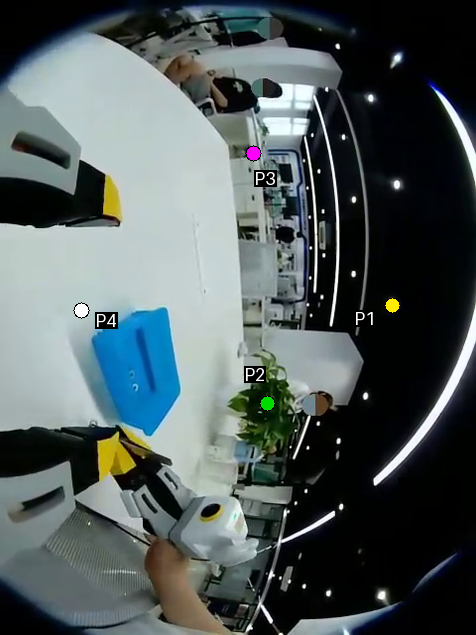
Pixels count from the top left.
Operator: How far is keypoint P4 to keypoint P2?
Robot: Roughly 2.1 ft.
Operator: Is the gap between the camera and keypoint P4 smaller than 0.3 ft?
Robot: No.
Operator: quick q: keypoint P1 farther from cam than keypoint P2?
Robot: Yes.
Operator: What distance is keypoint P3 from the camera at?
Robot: Roughly 6.3 ft.
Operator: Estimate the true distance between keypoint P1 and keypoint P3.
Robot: Roughly 8.6 ft.
